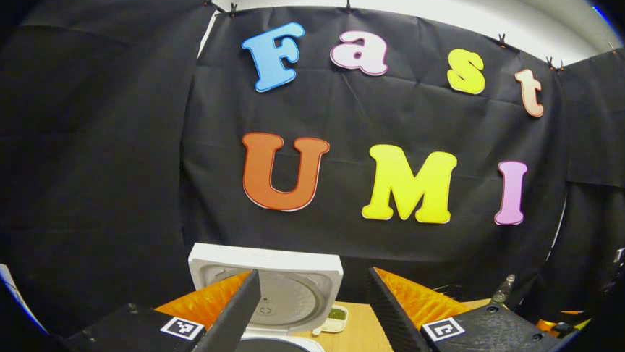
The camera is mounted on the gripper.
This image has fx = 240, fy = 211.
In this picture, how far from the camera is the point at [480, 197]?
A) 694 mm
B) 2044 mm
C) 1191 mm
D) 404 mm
A) 694 mm

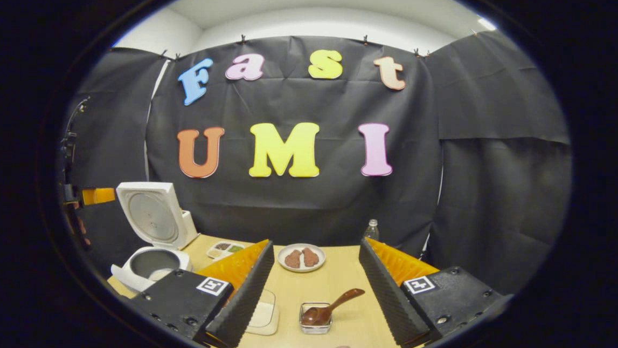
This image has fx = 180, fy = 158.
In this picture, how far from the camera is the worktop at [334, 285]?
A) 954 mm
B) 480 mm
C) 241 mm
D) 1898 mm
B) 480 mm

